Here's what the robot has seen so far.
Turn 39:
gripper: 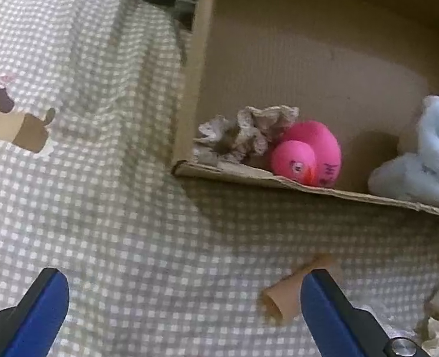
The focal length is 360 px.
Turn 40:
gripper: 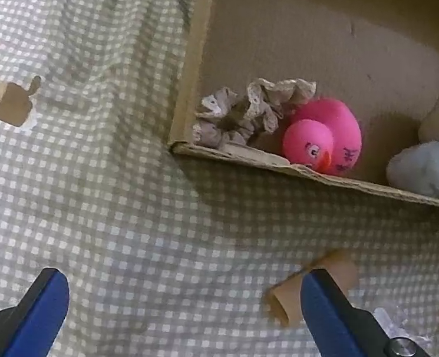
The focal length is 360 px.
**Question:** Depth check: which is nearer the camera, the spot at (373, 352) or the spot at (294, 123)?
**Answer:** The spot at (373, 352).

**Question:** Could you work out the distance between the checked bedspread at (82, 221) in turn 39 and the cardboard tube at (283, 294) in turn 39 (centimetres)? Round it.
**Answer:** Approximately 12 centimeters.

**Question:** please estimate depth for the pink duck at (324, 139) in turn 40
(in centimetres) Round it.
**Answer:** Approximately 19 centimeters.

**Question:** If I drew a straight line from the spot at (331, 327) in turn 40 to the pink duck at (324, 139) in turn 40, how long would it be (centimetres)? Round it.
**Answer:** Approximately 12 centimeters.

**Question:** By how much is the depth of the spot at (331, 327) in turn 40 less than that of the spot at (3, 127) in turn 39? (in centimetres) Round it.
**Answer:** 12 centimeters.

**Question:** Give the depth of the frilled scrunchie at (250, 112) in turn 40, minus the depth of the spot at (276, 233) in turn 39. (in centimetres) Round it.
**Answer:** -4 centimeters.

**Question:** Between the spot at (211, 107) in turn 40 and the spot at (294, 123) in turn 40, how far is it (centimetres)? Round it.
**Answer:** Approximately 5 centimeters.

